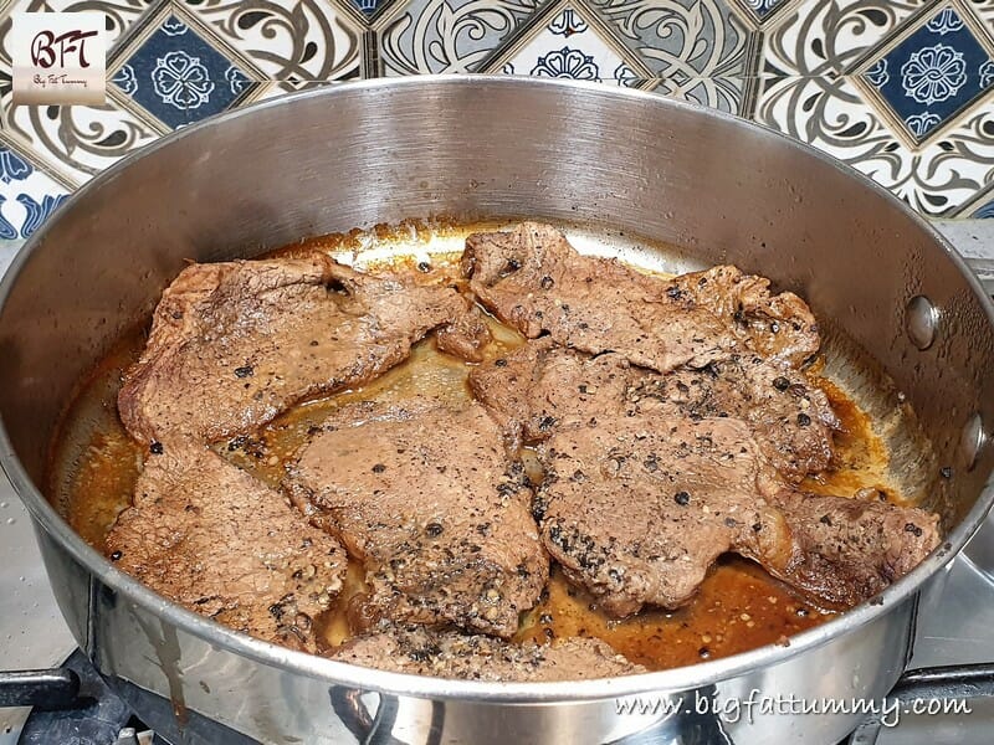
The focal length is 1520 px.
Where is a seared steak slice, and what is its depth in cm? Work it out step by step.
Position in the image: (703, 512)
Edge pixels: (543, 489), (931, 549)
Size in the image = √((931 - 543)² + (549 - 489)²) = 393 px
Actual size ≈ 12.5 cm
Depth = focal length · actual size / size in the image = 1520 · 12.5 / 393 = 48.3 cm
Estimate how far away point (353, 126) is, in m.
0.573
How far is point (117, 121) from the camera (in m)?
0.580
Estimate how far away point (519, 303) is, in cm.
56.5
